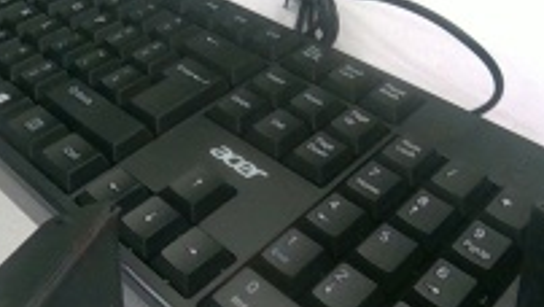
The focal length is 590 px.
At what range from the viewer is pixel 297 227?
0.579 ft

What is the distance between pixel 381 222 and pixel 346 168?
2.5cm

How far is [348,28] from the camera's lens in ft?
0.979

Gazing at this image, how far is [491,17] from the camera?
310 mm

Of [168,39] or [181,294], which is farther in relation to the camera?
[168,39]

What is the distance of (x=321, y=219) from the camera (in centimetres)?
17.4

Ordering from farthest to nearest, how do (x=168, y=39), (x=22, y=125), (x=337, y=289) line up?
(x=168, y=39), (x=22, y=125), (x=337, y=289)

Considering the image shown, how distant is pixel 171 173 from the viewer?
0.196m

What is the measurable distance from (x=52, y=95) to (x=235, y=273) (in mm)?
110

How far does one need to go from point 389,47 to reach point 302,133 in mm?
102

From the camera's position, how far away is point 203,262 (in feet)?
0.538

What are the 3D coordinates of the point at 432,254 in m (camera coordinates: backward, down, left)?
(-0.170, 0.030, -0.047)

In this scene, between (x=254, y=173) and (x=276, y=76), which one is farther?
(x=276, y=76)

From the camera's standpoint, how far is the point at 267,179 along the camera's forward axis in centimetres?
19.3

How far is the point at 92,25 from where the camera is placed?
26.2 centimetres

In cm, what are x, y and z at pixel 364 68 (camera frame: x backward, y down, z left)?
(-23.2, -3.3, -3.6)

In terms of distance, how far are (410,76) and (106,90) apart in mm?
133

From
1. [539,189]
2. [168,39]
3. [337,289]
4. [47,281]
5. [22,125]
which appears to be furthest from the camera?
[168,39]

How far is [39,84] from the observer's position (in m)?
0.230

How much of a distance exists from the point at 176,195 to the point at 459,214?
88 mm

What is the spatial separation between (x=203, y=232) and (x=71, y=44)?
122mm

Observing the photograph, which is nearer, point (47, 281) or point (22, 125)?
point (47, 281)

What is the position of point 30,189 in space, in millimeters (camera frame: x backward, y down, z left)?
(-200, 13, 83)
